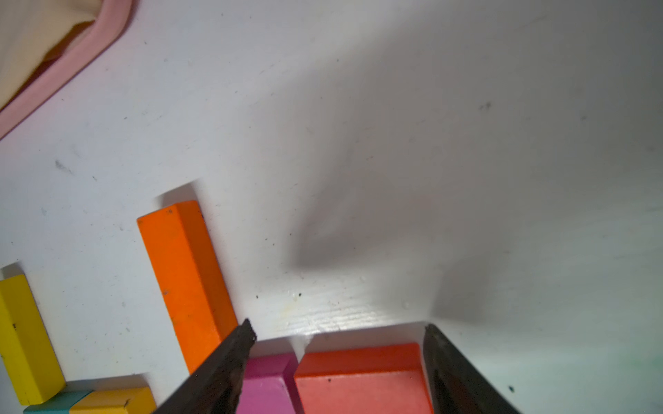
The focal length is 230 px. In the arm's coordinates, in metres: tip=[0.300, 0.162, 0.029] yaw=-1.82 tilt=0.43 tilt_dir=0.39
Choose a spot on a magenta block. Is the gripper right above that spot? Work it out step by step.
Magenta block: at (267, 380)
Going straight down, the gripper lands at: (343, 308)
Error right in the image ≈ -0.036 m
Error up in the image ≈ -0.034 m
Image right, in the arm's axes = (cos(yaw), sin(yaw)) = (cos(-1.82), sin(-1.82)) = (-0.247, -0.969)
Image up, in the arm's axes = (-sin(yaw), cos(yaw)) = (0.969, -0.247)
Move = error right * image right + error up * image up = -0.036 * (-0.247, -0.969) + (-0.034) * (0.969, -0.247) = (-0.024, 0.043) m
Target = tip + move = (0.300, 0.162) + (-0.024, 0.043) = (0.276, 0.205) m
Distance to move = sqrt((-0.024)^2 + 0.043^2) = 0.049 m
Lined up (within 0.02 m)? 0.049 >= 0.02, so no
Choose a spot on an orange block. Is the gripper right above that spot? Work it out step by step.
Orange block: at (185, 280)
Going straight down, the gripper lands at: (343, 308)
Error right in the image ≈ -0.080 m
Error up in the image ≈ 0.012 m
Image right, in the arm's axes = (cos(yaw), sin(yaw)) = (cos(-1.82), sin(-1.82)) = (-0.247, -0.969)
Image up, in the arm's axes = (-sin(yaw), cos(yaw)) = (0.969, -0.247)
Move = error right * image right + error up * image up = -0.080 * (-0.247, -0.969) + 0.012 * (0.969, -0.247) = (0.031, 0.075) m
Target = tip + move = (0.300, 0.162) + (0.031, 0.075) = (0.331, 0.237) m
Distance to move = sqrt(0.031^2 + 0.075^2) = 0.081 m
Lined up (within 0.02 m)? 0.081 >= 0.02, so no
